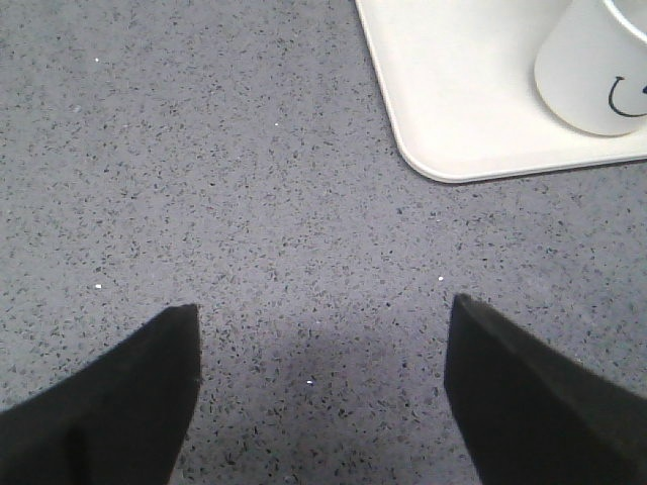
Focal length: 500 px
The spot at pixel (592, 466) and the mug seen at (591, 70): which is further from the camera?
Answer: the mug seen at (591, 70)
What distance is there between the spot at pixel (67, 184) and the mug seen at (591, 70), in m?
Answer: 0.309 m
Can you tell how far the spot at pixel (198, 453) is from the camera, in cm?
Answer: 23.4 cm
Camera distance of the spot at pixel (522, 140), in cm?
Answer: 33.0 cm
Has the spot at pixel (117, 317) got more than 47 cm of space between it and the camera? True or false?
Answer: false
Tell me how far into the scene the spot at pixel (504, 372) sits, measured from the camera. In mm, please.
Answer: 90 mm
